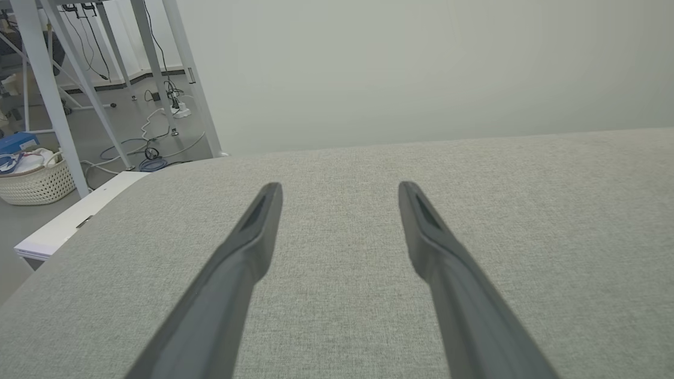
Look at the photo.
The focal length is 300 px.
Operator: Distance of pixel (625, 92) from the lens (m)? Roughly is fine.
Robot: 0.63
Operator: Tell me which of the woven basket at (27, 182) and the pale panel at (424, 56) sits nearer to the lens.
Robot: pale panel
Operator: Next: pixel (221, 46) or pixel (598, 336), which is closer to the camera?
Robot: pixel (598, 336)
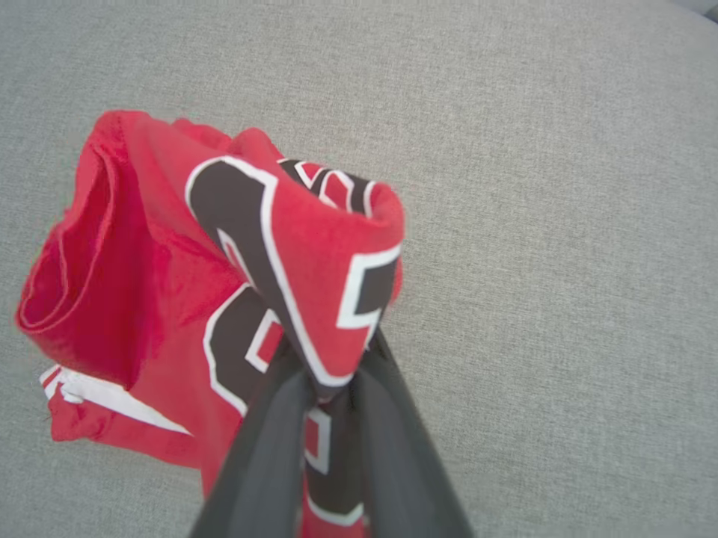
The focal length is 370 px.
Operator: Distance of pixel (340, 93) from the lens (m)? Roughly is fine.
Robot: 0.25
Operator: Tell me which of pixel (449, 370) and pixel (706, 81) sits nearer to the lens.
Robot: pixel (449, 370)
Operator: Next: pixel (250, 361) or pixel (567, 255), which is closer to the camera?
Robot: pixel (250, 361)
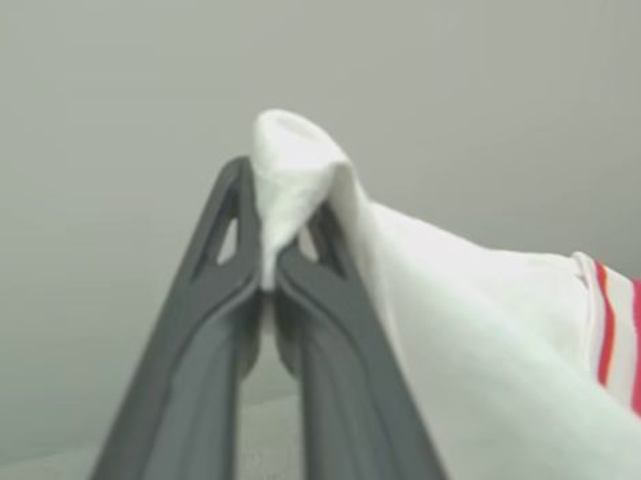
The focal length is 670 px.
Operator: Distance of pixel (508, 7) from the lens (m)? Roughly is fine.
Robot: 0.60
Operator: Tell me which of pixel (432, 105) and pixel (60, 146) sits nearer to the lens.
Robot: pixel (60, 146)
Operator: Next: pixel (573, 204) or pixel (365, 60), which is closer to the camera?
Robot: pixel (365, 60)
